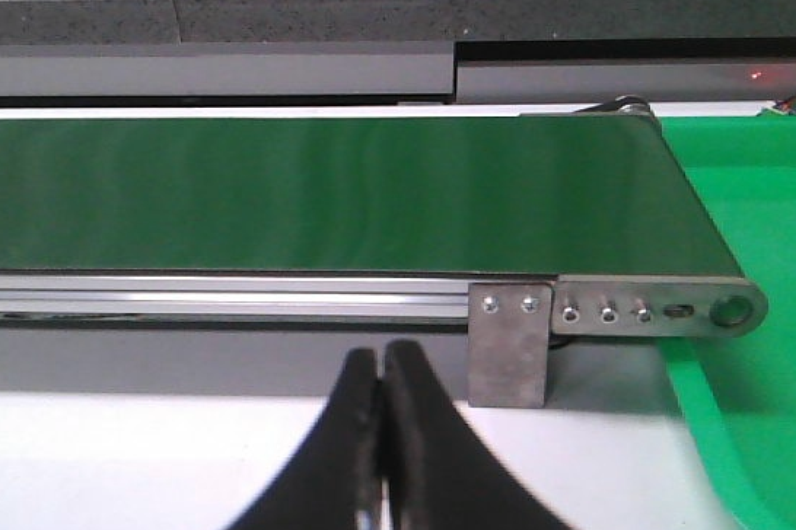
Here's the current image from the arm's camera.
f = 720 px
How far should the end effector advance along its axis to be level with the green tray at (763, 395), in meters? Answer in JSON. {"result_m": 0.172}
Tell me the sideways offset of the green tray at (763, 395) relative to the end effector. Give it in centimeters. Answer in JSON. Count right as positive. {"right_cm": 16.5}
